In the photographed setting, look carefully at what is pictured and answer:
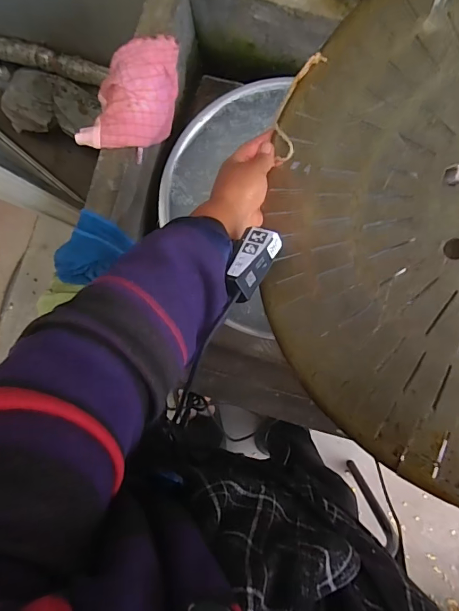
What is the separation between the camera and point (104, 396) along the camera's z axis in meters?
0.267

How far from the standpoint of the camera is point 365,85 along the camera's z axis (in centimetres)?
41.7

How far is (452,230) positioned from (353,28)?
0.239 metres

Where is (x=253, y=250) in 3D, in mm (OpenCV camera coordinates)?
(21, -50, 372)

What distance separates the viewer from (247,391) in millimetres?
518

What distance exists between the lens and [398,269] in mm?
397

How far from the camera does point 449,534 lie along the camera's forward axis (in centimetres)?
123.5

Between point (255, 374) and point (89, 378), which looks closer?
point (89, 378)

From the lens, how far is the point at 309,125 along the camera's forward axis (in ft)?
1.498

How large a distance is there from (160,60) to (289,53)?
0.680 ft

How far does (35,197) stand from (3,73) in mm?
677

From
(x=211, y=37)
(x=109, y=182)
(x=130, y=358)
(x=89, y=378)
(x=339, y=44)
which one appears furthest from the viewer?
(x=211, y=37)

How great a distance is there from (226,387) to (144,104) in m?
0.365

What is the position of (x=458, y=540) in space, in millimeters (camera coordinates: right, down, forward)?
(661, 679, 1233)

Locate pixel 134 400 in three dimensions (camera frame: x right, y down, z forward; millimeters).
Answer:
(-67, 67, 291)

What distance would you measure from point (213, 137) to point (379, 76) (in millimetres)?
275

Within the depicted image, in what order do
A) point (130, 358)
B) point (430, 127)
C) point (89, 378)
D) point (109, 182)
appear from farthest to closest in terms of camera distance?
1. point (109, 182)
2. point (430, 127)
3. point (130, 358)
4. point (89, 378)

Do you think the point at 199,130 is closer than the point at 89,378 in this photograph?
No

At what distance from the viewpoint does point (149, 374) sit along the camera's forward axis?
30.0 centimetres

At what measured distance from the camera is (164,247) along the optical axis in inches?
13.55

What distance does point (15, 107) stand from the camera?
38.81 inches

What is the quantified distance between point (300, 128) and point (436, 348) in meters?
0.272

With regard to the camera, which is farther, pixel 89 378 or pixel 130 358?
pixel 130 358
